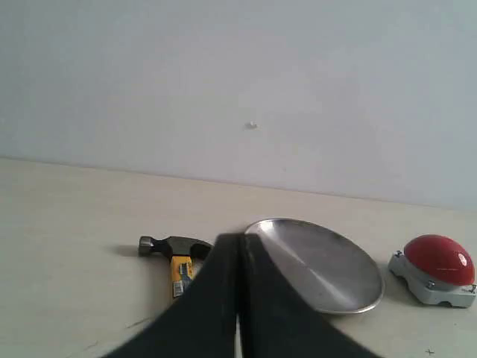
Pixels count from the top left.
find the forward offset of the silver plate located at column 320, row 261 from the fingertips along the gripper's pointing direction 35.0 cm
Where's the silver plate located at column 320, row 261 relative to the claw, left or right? right
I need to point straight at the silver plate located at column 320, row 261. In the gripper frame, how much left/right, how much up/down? 12.0 cm right, 25.0 cm down
